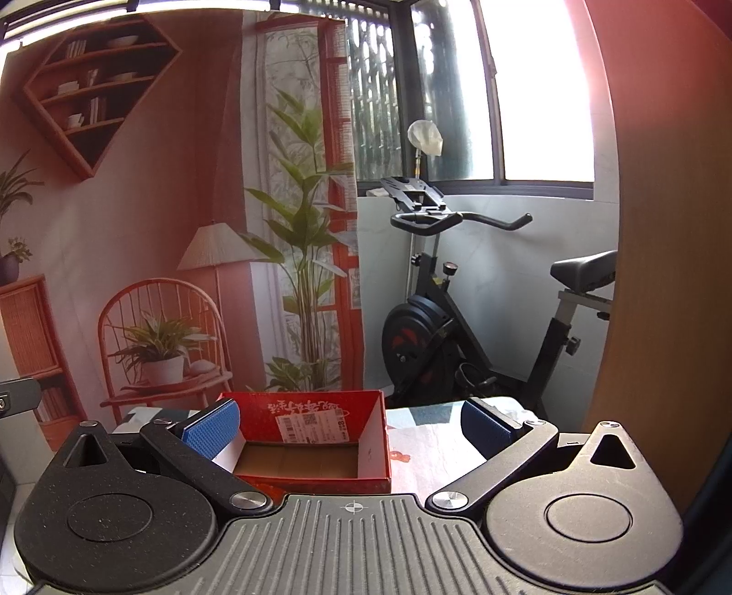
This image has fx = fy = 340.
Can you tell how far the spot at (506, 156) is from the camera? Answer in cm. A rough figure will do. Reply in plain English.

From the lens, the spot at (506, 156) is about 131 centimetres away.

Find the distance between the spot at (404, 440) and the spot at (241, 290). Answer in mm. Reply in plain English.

Taking depth into account, the spot at (404, 440) and the spot at (241, 290) are 672 millimetres apart.

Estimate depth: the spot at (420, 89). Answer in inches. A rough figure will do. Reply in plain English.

Along the camera's viewing axis, the spot at (420, 89) is 63 inches out.

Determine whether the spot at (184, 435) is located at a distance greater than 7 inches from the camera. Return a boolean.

False

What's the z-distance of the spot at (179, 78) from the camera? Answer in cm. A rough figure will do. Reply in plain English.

The spot at (179, 78) sits 74 centimetres from the camera.

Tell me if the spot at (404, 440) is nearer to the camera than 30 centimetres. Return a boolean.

False

